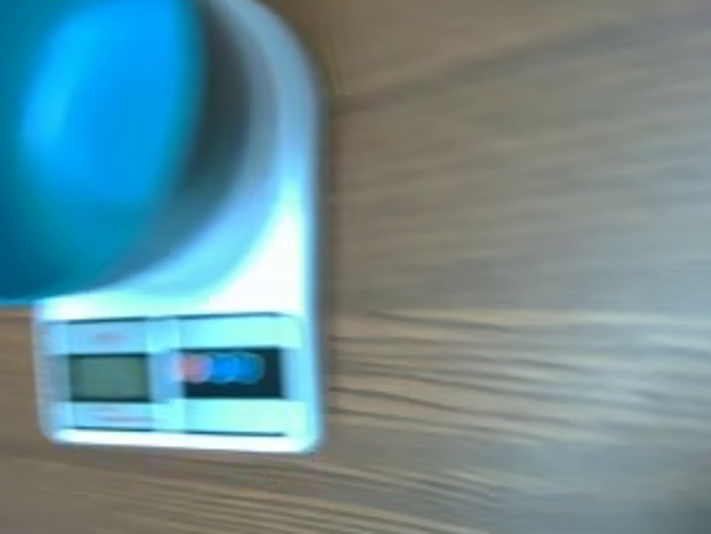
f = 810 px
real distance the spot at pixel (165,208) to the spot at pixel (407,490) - 15.5 centimetres.
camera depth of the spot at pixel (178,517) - 39.8 centimetres.
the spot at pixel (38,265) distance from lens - 37.0 centimetres.
